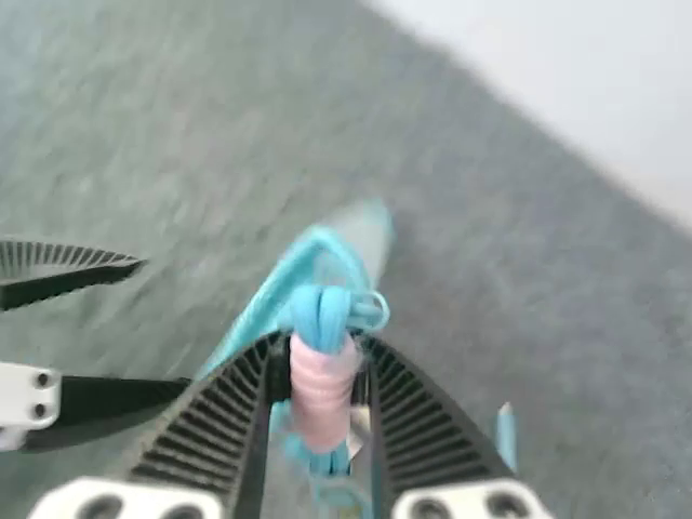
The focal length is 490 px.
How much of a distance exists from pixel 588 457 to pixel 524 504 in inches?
12.90

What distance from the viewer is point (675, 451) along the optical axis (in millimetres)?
368

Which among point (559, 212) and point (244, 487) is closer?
point (244, 487)

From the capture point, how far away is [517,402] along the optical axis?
0.356m

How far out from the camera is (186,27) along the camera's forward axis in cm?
42.1

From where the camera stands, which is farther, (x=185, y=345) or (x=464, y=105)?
(x=464, y=105)

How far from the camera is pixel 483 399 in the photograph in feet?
1.153

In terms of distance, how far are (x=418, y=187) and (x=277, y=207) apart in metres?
0.121

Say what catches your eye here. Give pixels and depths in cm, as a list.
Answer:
- pouch (353, 237): 37.3 cm

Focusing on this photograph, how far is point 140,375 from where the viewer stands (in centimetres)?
31.1

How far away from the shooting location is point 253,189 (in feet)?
1.224

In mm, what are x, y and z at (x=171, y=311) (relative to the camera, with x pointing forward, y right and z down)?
(327, -124, 35)

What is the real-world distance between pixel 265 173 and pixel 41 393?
0.242 m

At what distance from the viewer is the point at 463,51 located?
17.47 inches

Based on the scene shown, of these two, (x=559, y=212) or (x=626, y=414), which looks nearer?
(x=626, y=414)

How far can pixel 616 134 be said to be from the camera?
41.6cm

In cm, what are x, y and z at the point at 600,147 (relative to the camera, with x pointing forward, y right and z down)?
(43.5, 21.7, -10.0)

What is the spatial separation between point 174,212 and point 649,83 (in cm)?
36.7
